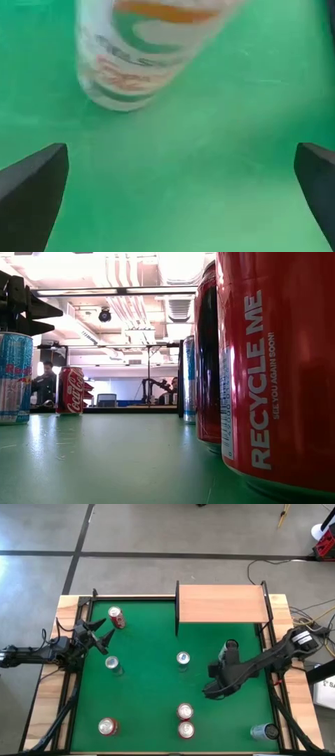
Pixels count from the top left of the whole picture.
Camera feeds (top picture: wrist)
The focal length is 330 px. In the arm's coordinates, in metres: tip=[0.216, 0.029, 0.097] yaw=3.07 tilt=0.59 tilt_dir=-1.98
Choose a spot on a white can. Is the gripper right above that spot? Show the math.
White can: at (161, 11)
Spot straight below the gripper: (140, 166)
Error right in the picture ≈ -0.014 m (measured parallel to the ground, though from here the point appears right of the landing spot)
Error up in the picture ≈ 0.045 m
Picture right, in the arm's axes = (cos(yaw), sin(yaw)) = (cos(3.07), sin(3.07)) = (-0.997, 0.072)
Picture up, in the arm's axes = (-sin(yaw), cos(yaw)) = (-0.072, -0.997)
Move = error right × picture right + error up × picture up = -0.014 × (-0.997, 0.072) + 0.045 × (-0.072, -0.997) = (0.011, -0.046) m
New position = tip + move = (0.216, 0.029) + (0.011, -0.046) = (0.227, -0.017) m
Length of the move = √(0.011² + (-0.046)²) = 0.047 m
Lined up (within 0.02 m)? 0.047 ≥ 0.02, so no
